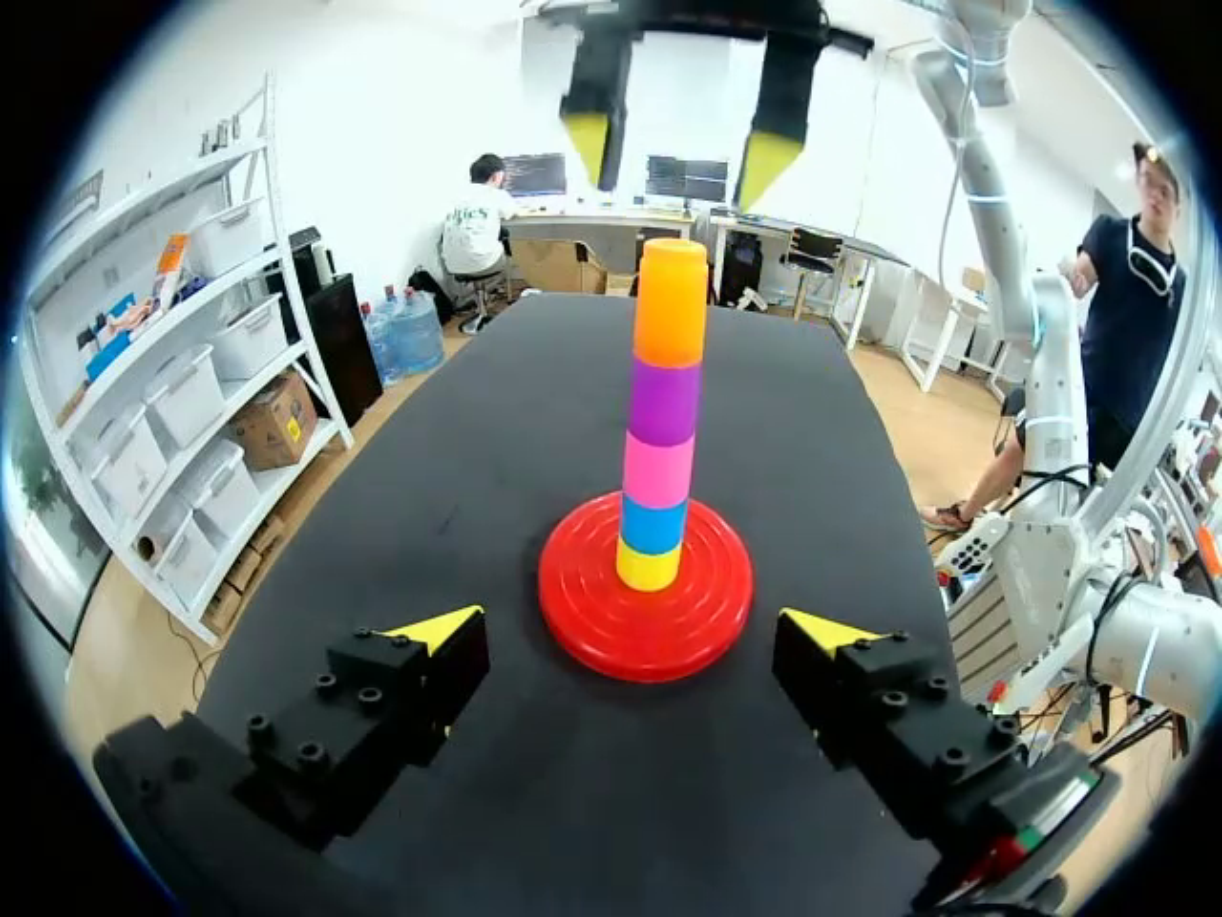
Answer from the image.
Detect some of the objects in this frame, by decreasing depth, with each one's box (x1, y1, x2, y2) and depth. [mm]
1. computer monitor: [504, 153, 567, 197]; 2345 mm
2. computer monitor: [645, 155, 727, 203]; 2261 mm
3. office chair: [781, 227, 844, 321]; 1950 mm
4. brown cardboard box: [512, 239, 607, 294]; 1670 mm
5. red round plate: [538, 491, 752, 682]; 264 mm
6. orange cup: [634, 239, 708, 369]; 166 mm

